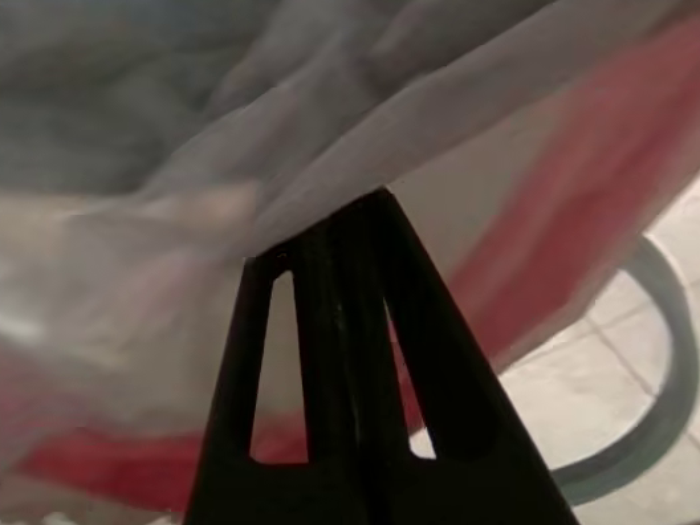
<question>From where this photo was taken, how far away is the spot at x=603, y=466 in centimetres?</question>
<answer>55.1</answer>
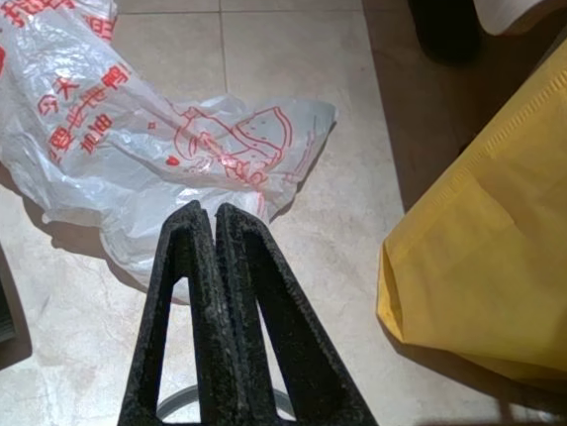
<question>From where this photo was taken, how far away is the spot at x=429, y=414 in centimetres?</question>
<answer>71.4</answer>
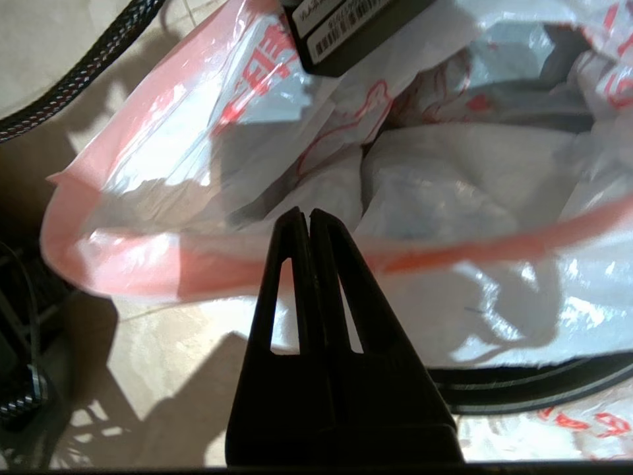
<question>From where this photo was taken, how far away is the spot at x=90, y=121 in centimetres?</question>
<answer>46.8</answer>
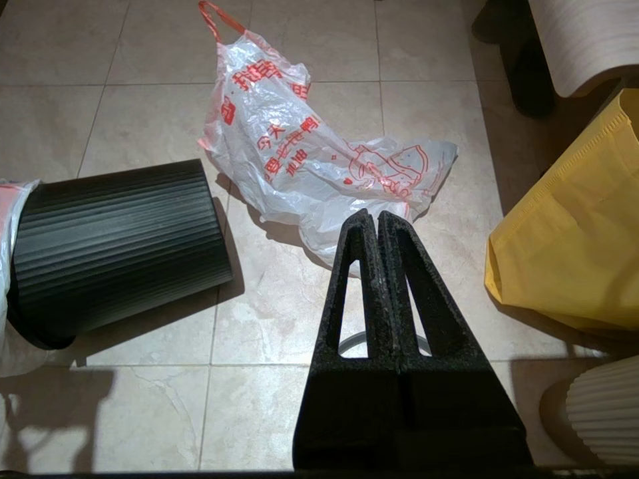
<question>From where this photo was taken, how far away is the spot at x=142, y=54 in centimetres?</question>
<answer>95.0</answer>
